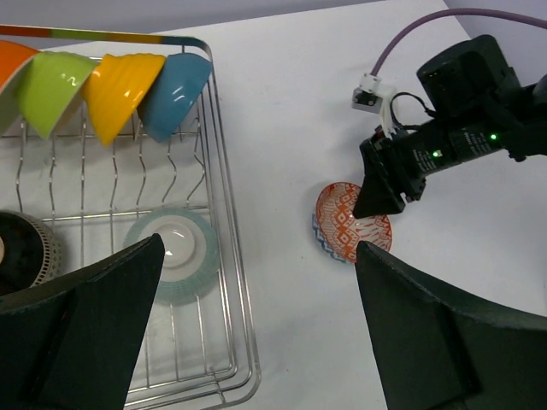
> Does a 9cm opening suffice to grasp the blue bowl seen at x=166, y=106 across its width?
Yes.
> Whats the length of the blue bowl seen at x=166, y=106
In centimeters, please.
Roughly 10.3cm.
